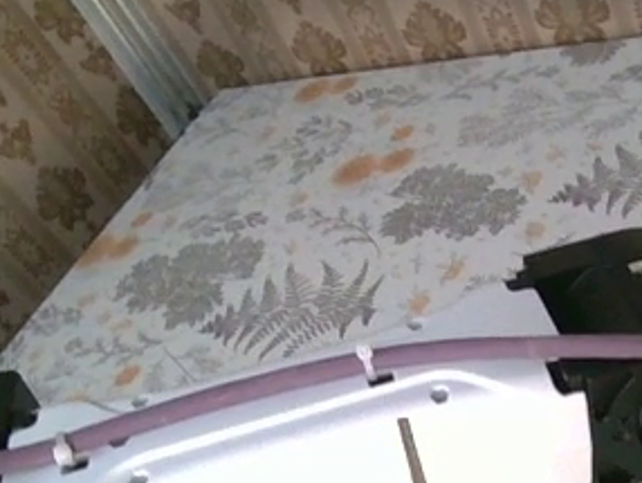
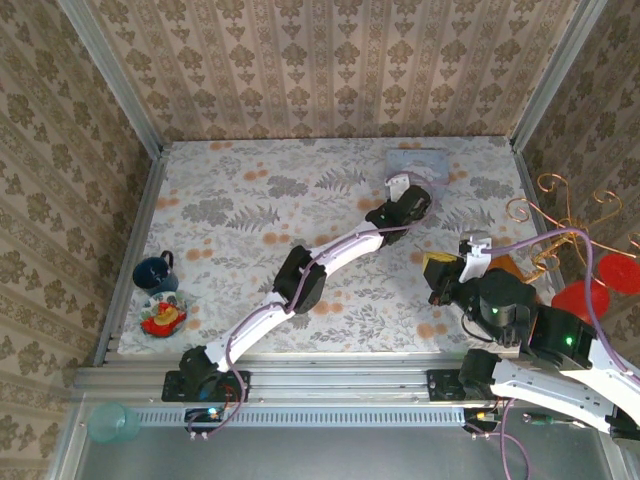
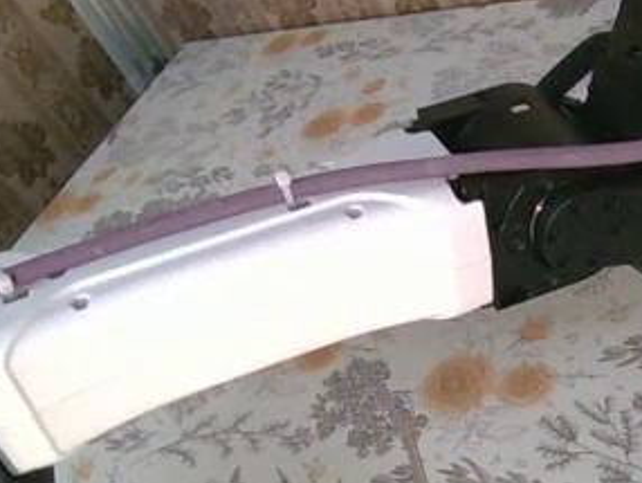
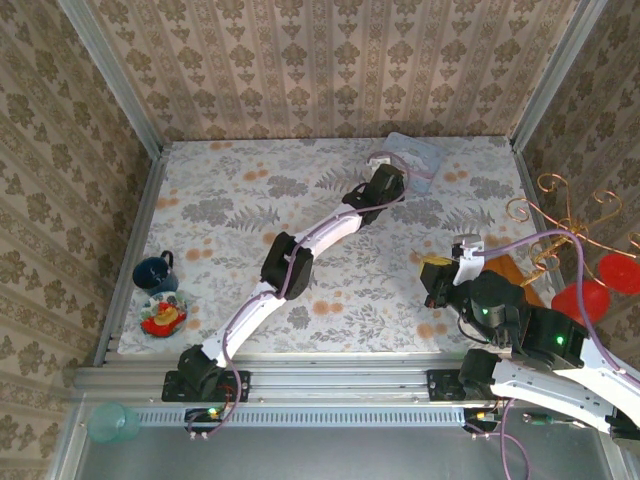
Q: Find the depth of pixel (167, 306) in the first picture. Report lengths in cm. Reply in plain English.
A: Pixel (167, 306) in the first picture sits 75.4 cm from the camera.
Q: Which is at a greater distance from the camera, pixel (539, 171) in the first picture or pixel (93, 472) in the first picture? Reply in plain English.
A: Between pixel (539, 171) in the first picture and pixel (93, 472) in the first picture, the more distant from the lens is pixel (539, 171) in the first picture.
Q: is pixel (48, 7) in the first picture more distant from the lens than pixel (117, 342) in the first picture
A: yep
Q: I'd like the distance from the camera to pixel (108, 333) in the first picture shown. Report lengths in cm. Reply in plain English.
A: The range from the camera to pixel (108, 333) in the first picture shown is 76.6 cm.
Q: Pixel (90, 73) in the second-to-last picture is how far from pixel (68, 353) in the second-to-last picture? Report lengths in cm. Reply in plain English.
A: As the crow flies, pixel (68, 353) in the second-to-last picture to pixel (90, 73) in the second-to-last picture is 78.0 cm.
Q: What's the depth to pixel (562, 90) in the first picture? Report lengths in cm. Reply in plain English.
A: Relative to the camera, pixel (562, 90) in the first picture sits at a depth of 71.0 cm.
